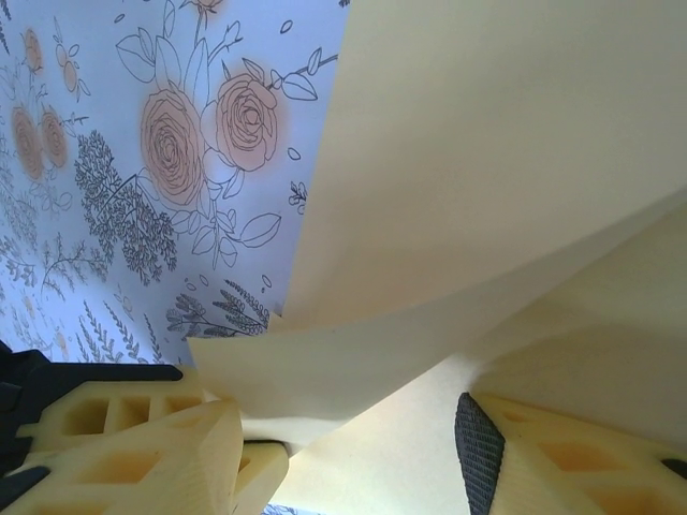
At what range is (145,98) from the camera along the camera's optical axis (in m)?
0.14

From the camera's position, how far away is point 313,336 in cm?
8.8

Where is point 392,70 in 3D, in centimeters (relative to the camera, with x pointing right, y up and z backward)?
(0.9, 3.8, -8.6)

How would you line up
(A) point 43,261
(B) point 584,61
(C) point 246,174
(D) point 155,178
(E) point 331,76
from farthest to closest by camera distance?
(A) point 43,261 → (D) point 155,178 → (C) point 246,174 → (E) point 331,76 → (B) point 584,61

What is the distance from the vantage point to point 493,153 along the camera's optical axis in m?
0.08

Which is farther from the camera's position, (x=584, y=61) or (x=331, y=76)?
(x=331, y=76)

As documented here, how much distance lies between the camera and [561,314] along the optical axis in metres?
0.08

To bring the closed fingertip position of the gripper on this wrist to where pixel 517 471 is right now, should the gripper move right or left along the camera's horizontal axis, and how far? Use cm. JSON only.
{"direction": "right", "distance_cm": 2.5}

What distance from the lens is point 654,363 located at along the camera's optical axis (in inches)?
2.74

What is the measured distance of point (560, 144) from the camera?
0.231 ft

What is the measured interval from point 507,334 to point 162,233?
130mm

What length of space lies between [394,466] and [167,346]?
0.376 ft

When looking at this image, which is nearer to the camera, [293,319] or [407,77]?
[407,77]

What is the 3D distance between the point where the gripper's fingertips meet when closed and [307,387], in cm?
1.2

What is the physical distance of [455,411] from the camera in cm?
9.7

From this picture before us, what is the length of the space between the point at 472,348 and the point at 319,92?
0.07 m

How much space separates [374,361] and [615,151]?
0.197 ft

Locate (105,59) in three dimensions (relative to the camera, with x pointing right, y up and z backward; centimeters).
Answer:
(-9.0, 7.4, -15.5)

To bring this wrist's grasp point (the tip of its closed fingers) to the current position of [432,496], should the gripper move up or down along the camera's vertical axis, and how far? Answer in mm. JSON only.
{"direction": "down", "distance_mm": 26}

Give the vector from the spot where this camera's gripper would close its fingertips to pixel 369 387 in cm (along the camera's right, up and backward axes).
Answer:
(0.4, 0.5, -0.6)

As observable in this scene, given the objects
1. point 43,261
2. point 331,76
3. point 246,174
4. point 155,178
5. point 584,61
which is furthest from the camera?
point 43,261

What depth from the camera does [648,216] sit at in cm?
6.5

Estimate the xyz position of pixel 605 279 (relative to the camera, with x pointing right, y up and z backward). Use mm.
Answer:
(44, -4, -71)

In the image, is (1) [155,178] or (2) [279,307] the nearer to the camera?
(2) [279,307]

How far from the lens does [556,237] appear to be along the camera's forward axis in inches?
2.93

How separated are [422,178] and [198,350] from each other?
0.202 feet

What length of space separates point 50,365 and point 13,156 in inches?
7.79
